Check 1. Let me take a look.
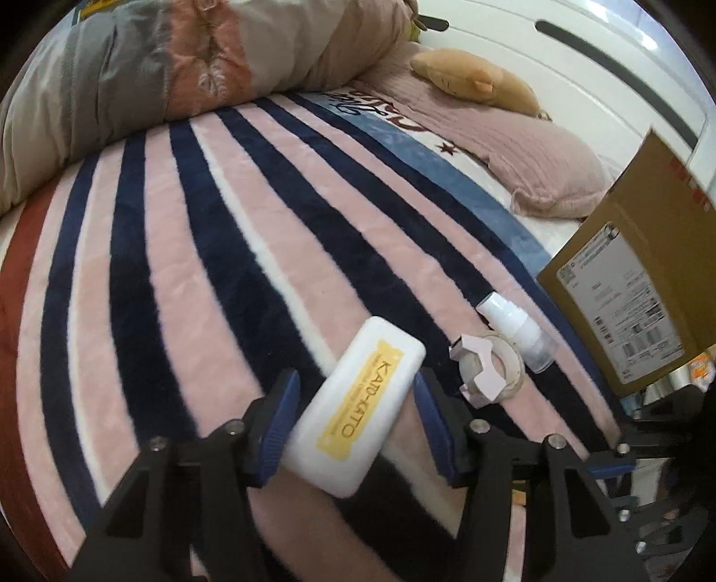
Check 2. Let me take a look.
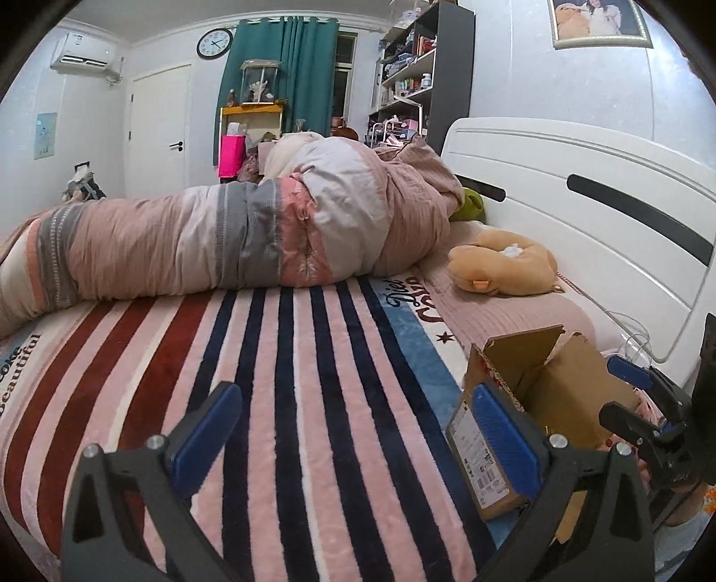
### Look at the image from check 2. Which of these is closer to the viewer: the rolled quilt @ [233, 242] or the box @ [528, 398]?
The box is closer.

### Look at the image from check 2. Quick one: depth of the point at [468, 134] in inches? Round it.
Approximately 43 in.

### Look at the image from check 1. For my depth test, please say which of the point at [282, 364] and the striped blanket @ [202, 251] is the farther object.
The striped blanket @ [202, 251] lies farther out.

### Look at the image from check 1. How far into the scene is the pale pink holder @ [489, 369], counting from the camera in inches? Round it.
5 in.

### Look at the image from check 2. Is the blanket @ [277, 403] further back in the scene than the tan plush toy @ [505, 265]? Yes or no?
no

